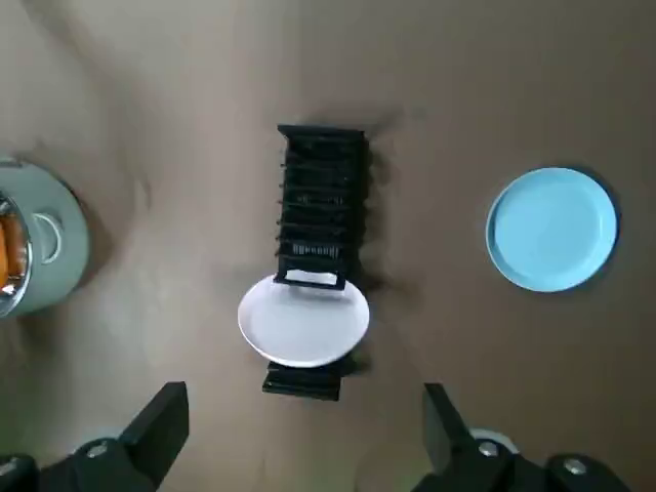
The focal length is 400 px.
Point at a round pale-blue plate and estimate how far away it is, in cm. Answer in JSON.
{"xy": [551, 222], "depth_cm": 59.8}
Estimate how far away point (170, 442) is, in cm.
12.4
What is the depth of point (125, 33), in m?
0.625
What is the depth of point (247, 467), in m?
0.722
